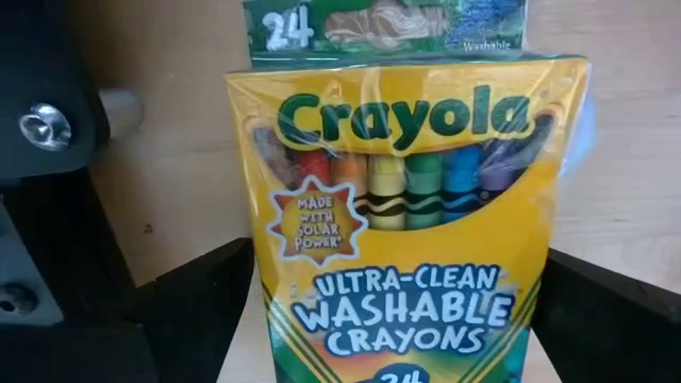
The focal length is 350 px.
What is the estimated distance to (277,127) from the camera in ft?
0.224

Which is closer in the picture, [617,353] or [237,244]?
[617,353]

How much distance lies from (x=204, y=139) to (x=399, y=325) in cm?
7.4

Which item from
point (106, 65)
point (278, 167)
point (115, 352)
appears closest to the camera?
point (115, 352)

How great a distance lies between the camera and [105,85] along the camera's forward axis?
94 millimetres

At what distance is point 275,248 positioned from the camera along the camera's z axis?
0.078 metres

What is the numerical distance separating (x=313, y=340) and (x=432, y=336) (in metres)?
0.031

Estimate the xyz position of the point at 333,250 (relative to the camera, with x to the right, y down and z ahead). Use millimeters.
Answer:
(-2, 13, 78)

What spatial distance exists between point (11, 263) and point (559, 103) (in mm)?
129

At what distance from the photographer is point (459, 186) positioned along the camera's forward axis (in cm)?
7.3

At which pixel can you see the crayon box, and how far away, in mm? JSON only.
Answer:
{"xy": [394, 213], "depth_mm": 75}

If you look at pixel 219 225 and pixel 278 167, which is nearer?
pixel 278 167

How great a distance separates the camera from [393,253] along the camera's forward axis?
0.079 metres

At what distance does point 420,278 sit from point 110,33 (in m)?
0.100

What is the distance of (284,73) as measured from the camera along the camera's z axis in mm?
65

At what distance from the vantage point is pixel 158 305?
0.062 meters

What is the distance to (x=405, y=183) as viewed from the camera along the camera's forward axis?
2.85 inches

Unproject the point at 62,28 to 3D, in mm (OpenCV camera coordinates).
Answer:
(-58, -35, 71)
